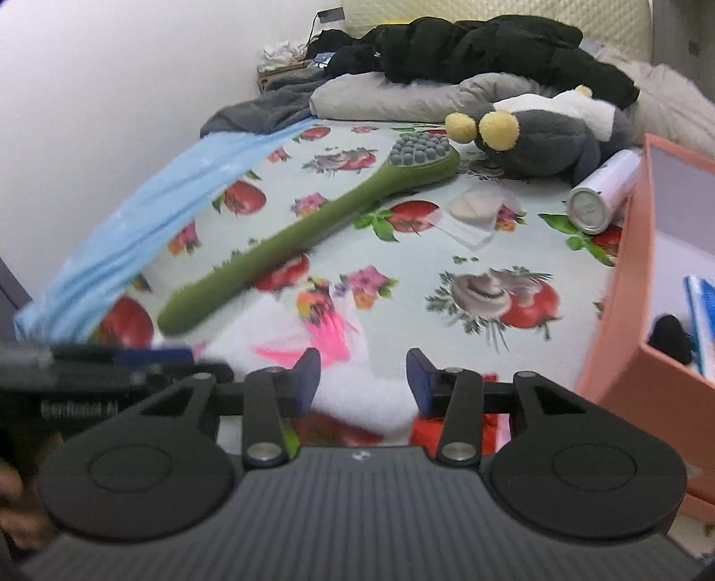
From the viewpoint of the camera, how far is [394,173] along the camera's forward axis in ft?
1.39

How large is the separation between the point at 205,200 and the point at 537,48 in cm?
68.8

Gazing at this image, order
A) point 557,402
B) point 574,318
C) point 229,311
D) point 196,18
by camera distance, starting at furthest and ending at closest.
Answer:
point 196,18 → point 229,311 → point 574,318 → point 557,402

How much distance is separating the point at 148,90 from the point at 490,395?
1623 millimetres

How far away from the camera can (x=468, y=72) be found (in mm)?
594

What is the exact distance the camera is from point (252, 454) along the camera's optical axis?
60mm

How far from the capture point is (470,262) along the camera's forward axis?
1.074ft

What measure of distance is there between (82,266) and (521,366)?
0.68 metres

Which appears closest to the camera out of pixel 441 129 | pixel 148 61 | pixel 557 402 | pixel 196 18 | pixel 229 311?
pixel 557 402

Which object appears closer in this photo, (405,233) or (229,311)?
(229,311)

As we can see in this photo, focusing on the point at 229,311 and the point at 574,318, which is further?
the point at 229,311

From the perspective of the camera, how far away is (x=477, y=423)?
0.236 ft

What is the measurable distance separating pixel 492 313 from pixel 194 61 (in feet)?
5.68

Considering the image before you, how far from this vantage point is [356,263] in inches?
13.92

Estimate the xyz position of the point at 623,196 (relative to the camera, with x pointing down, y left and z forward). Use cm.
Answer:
(-10.2, -32.3, 30.8)

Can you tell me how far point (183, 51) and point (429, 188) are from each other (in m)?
1.52

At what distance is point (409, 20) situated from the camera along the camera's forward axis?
1474mm

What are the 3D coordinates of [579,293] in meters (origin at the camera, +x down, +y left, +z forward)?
(0.014, -0.210, 0.271)

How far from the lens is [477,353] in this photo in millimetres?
251

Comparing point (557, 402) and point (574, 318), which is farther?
point (574, 318)

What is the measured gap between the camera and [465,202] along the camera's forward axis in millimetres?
375

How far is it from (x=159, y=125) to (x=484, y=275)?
1.52m

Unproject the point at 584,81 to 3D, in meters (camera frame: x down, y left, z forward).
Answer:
(-0.360, -0.404, 0.420)
